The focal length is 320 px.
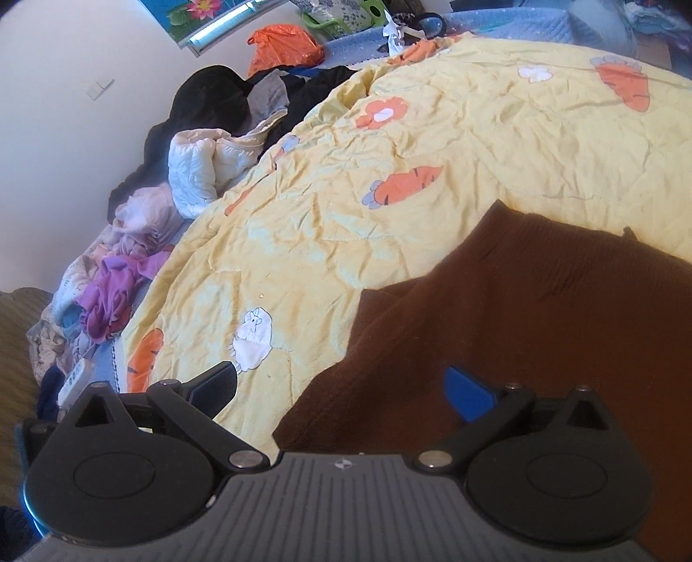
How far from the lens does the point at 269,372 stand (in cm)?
29.5

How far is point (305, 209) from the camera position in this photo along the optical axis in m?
0.405

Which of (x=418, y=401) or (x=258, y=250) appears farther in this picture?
(x=258, y=250)

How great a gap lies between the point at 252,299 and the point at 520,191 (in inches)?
12.14

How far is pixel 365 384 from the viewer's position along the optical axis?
0.219 m

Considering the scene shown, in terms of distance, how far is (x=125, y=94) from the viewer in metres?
1.309

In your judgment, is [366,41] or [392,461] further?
[366,41]

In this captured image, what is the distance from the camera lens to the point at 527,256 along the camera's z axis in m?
0.222

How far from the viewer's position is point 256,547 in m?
0.036

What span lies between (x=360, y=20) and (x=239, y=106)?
1768 millimetres

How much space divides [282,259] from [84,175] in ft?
6.063

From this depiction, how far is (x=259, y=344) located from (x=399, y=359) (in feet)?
0.525

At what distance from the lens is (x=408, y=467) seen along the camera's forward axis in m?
0.057

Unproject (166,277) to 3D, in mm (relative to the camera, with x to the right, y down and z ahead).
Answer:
(-297, -21, 486)

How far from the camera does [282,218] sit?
422mm

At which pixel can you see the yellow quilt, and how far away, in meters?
(433, 130), 0.368 meters

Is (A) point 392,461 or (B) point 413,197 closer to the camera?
(A) point 392,461

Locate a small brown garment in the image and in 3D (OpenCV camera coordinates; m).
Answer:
[532,320], at (0.133, 0.022, 0.198)

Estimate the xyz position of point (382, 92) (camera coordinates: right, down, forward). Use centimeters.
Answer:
(7.2, -35.2, 49.5)
